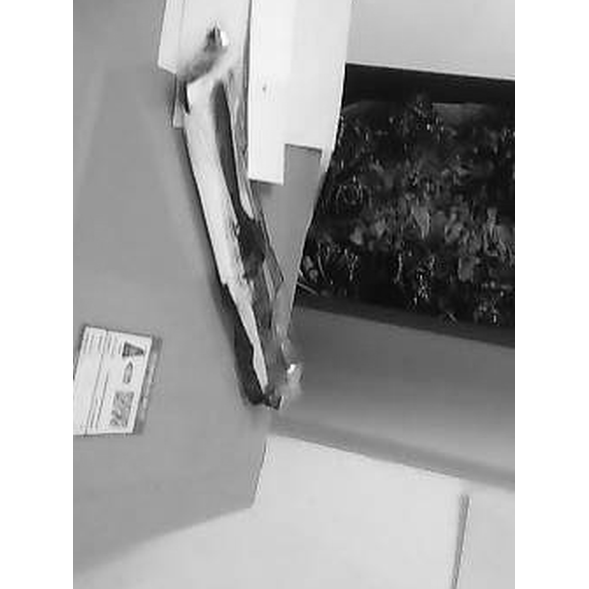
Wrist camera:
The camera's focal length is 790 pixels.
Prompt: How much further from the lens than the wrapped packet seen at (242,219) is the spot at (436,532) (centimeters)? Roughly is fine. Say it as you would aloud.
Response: Nineteen centimetres.

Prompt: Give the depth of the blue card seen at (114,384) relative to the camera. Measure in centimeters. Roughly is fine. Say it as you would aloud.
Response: Thirty-three centimetres.

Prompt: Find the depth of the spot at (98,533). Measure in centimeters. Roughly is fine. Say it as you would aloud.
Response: Thirty-four centimetres.

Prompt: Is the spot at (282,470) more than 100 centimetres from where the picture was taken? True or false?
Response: False.

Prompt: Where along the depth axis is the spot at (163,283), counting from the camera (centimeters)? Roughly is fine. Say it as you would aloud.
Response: Thirty-five centimetres.

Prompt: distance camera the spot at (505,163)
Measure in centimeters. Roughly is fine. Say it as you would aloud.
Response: Sixty-seven centimetres.

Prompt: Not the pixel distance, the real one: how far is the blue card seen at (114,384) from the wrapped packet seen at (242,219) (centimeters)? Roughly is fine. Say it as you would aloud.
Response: Eleven centimetres.

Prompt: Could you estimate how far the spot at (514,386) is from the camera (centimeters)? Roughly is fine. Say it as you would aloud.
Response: Seventy-six centimetres.

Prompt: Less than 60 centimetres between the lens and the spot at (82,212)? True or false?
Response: True.

